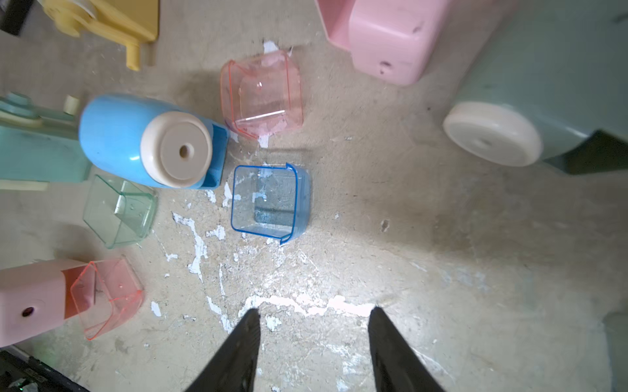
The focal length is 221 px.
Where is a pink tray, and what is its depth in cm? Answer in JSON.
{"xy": [261, 91], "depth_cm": 20.1}
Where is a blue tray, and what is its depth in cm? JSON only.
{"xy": [269, 204], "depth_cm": 19.9}
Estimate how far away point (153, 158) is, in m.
0.134
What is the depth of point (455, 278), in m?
0.156
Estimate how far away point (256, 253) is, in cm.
20.4
